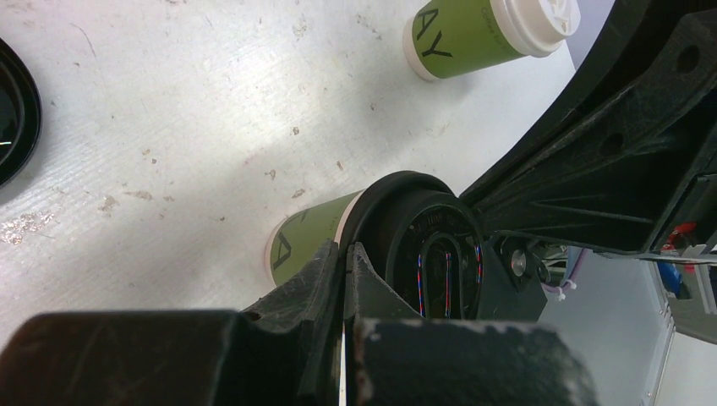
Q: The spot at pixel 237,254: how much farther than the spot at pixel 494,202 in centimeters? No need to be exact. Just the number.
A: 6
Q: Checking: how far is the white lid seen at 526,25 from my camera right now in centimeters? No need to be exact. Just the number.
A: 25
Q: I'd like to know the distance between the white lid seen at 526,25 and the spot at pixel 494,202. I need it in centimeters. No need to be exact. Just the number.
A: 15
Q: Give me the direct distance from the spot at pixel 152,21 to the spot at pixel 560,119. I need it in centimeters. No need to be exact. Just the number.
A: 22
Q: Report the depth value at the spot at pixel 368,117. I need it in centimeters. No need to be exact. Just the number.
A: 30
